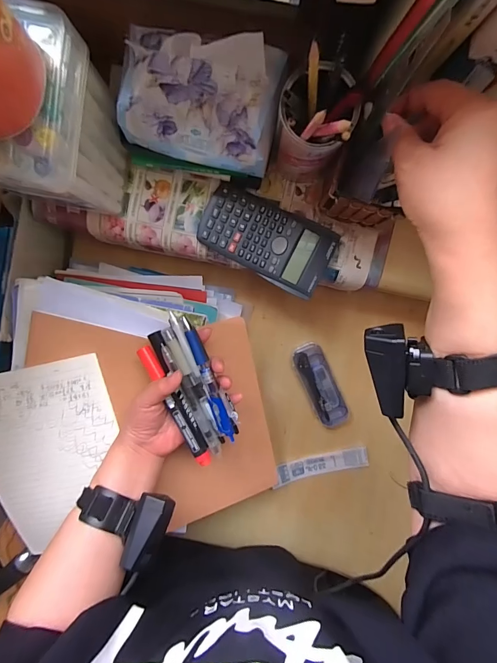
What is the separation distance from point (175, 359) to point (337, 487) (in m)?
0.359

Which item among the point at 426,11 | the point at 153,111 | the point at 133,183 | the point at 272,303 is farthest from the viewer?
the point at 272,303

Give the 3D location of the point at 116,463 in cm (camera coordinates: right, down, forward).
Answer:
(-14.6, 14.6, 38.8)

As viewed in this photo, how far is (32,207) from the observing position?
0.417m

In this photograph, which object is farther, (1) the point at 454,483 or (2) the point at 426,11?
(1) the point at 454,483

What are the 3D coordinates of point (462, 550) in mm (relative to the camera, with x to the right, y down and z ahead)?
(143, 147, 235)

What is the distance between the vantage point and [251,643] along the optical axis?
25.5 cm

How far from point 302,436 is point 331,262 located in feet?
0.914

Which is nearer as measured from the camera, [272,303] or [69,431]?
[69,431]

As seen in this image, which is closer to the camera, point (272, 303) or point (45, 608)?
point (45, 608)

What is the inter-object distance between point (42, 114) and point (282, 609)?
451mm

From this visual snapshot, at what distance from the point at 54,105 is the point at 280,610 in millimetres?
452

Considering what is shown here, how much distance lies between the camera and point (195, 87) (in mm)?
294

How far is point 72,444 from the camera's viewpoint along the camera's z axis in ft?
1.424

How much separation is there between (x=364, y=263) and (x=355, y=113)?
6.58 inches

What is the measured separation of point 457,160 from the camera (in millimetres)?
216

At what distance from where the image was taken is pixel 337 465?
1.808ft

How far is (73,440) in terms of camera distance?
0.433 metres

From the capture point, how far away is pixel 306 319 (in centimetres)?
51.7

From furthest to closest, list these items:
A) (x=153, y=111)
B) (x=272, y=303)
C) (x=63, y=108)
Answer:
(x=272, y=303) > (x=153, y=111) > (x=63, y=108)

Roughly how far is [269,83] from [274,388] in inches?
14.97

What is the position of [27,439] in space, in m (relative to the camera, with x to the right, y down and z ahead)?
(-0.273, 0.133, 0.437)

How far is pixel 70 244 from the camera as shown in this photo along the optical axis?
51.5 centimetres
